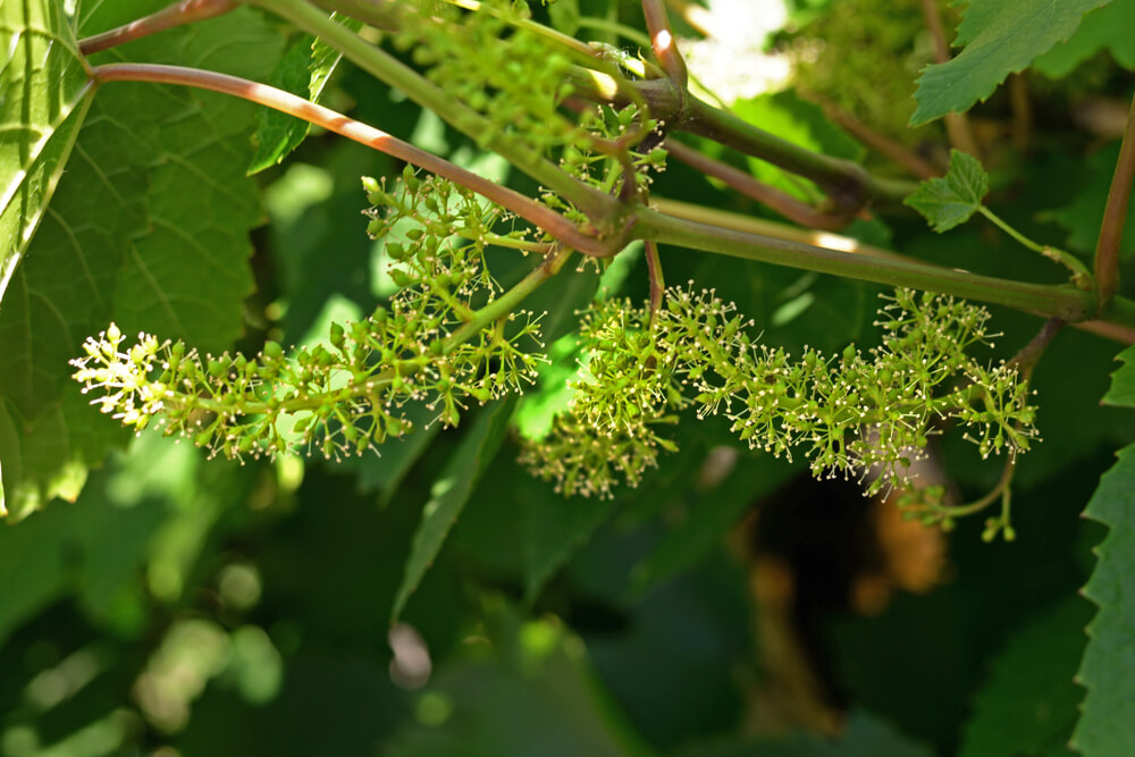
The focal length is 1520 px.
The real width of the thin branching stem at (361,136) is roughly 0.3cm.
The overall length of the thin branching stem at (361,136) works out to 9.8cm.
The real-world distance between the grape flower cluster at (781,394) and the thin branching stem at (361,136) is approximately 8.7cm.
